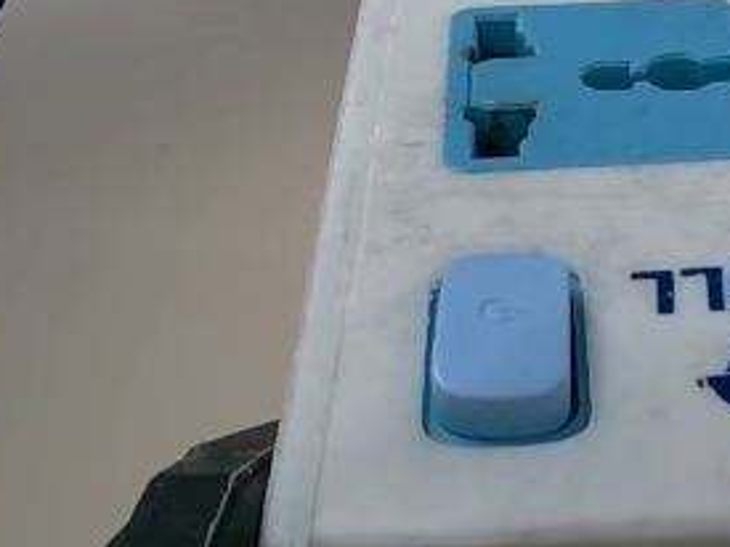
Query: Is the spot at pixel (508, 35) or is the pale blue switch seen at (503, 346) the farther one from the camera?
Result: spot at pixel (508, 35)
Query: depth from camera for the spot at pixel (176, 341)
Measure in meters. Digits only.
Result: 0.132
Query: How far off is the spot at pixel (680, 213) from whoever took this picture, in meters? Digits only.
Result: 0.088
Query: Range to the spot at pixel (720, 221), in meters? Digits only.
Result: 0.086
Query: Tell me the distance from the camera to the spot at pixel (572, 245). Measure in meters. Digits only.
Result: 0.087
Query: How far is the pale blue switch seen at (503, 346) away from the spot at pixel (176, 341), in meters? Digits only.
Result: 0.066
